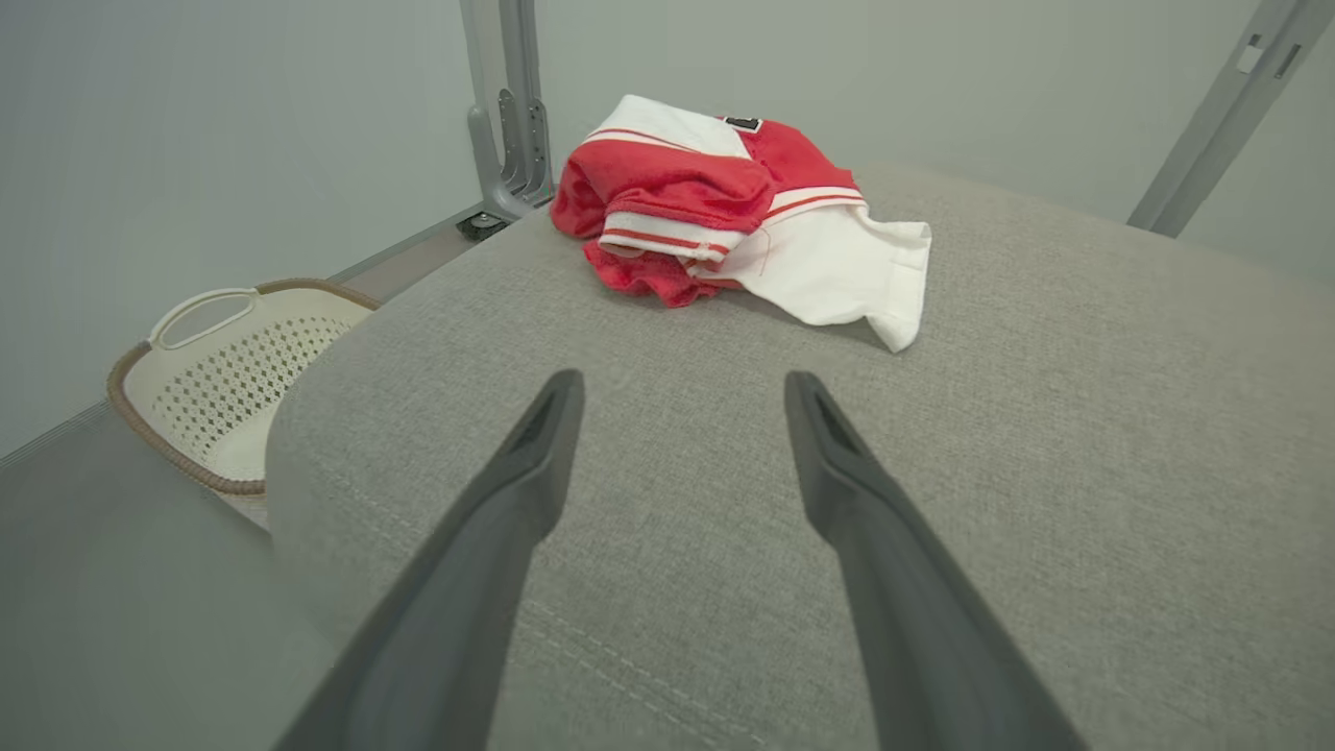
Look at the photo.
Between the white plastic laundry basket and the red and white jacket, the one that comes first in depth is the red and white jacket.
